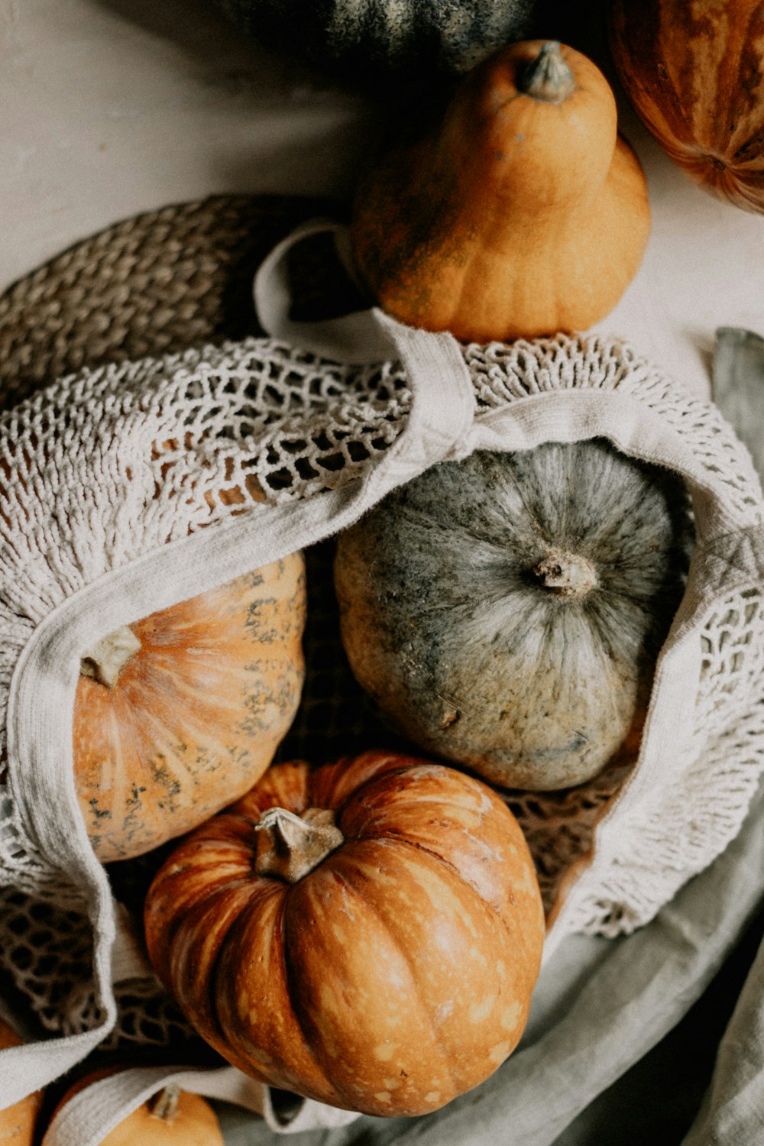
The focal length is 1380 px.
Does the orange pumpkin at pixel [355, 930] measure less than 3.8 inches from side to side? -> no
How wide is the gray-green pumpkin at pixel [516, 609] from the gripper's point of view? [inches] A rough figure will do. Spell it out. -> seven inches
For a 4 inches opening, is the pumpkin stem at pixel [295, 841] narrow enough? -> yes
